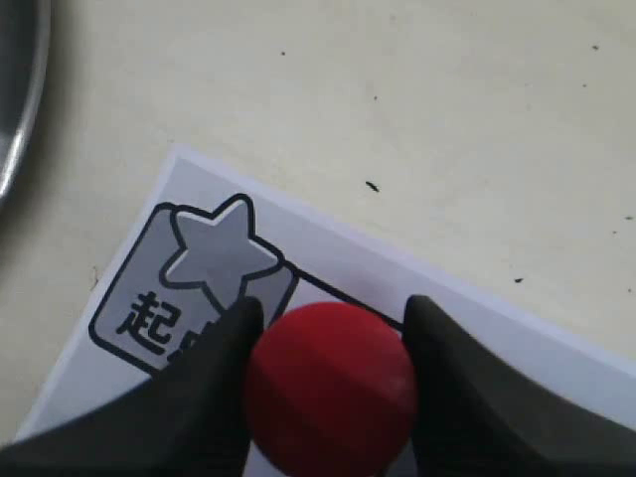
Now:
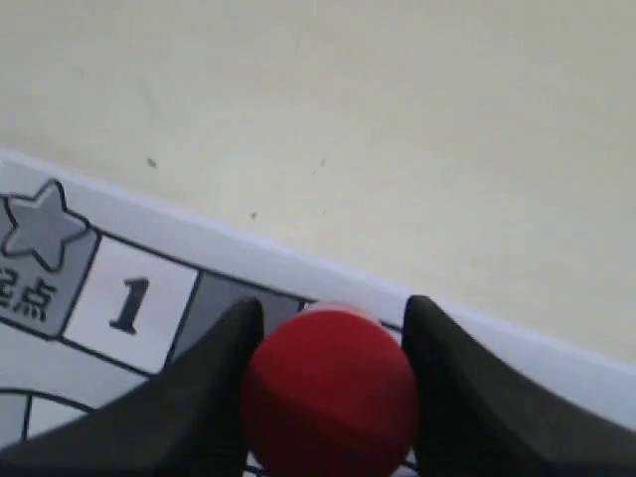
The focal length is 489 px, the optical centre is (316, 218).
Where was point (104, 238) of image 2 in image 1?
[302, 281]
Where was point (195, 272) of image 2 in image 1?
hidden
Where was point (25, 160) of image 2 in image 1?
[203, 159]
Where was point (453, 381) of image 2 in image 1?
on the gripper
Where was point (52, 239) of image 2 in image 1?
[230, 272]
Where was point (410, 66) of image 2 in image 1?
out of view
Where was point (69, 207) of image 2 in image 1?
[257, 232]
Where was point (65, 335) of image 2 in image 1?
hidden
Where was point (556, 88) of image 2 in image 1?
out of view
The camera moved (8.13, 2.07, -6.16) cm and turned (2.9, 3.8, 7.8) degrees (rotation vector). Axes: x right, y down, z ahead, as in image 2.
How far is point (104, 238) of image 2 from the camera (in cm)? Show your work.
In image 1: (302, 281)
Lens distortion: small
Corrected for the turn = (302, 281) rotated by (-2.9, -3.8, -7.8) degrees = (280, 310)
Shift in x = 280 - 104 = 176 px
Pixels from centre = 280 - 316 = -36 px
Depth = (focal length * move right - pixels from centre * move ahead) / shift = (489 * 8.13 - (-36) * (-6.16)) / 176 = (3975.57 - 221.76) / 176 = 3753.81 / 176 = 21.3 cm
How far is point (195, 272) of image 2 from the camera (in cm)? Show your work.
In image 1: hidden, so can't triangulate
Depth by eye ~ 21.2 cm
